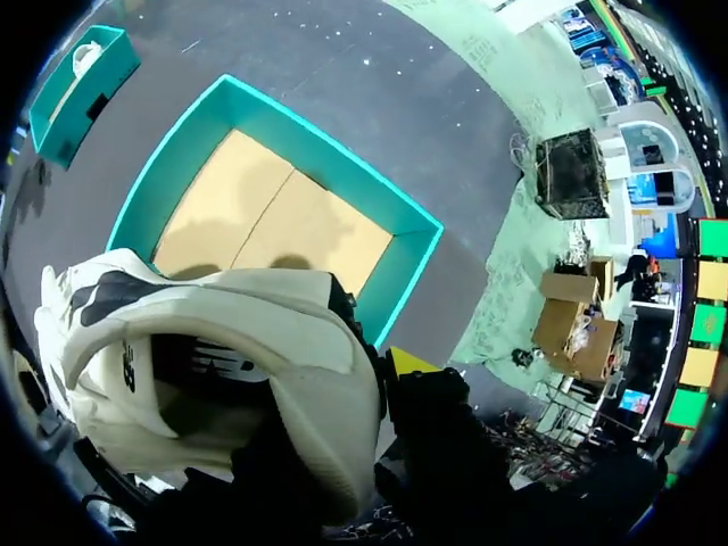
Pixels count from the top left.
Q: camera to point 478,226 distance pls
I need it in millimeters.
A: About 1501 mm.
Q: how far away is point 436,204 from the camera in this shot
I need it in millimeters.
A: About 1376 mm.
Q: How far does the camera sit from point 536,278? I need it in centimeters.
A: About 179.8 cm.
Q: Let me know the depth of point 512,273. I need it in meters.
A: About 1.653 m.
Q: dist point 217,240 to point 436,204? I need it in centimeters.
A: About 126.6 cm.
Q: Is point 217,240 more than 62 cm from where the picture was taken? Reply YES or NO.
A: NO.
